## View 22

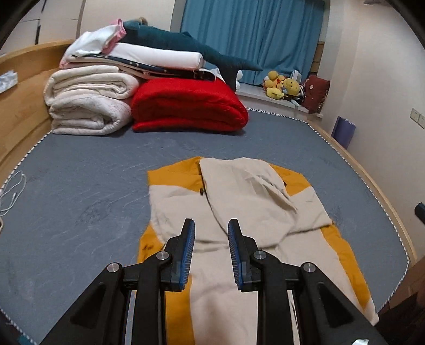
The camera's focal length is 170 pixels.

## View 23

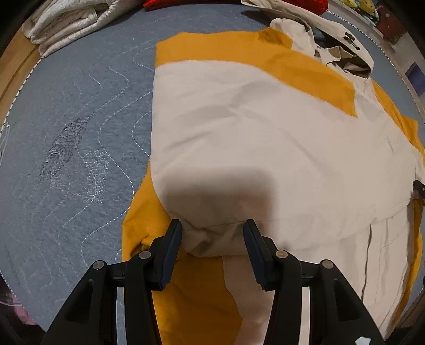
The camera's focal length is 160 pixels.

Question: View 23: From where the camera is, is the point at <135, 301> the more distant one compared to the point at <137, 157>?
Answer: Nope.

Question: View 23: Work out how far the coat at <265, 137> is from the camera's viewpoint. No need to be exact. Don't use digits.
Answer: Fourteen centimetres.

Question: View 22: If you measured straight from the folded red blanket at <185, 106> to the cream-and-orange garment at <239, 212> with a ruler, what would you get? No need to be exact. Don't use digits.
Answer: Fifty-one centimetres.

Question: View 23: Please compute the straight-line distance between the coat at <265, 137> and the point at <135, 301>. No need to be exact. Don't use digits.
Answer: Fifteen centimetres.

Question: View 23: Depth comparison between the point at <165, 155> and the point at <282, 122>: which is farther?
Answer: The point at <282, 122>.

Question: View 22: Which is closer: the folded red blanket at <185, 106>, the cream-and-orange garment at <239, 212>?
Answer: The cream-and-orange garment.

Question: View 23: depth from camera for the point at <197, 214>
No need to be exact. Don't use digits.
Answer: Twelve centimetres.

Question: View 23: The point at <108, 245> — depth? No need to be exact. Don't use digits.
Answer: Fourteen centimetres.

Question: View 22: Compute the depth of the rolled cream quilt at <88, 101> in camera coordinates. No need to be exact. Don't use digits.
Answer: Fifty-six centimetres.

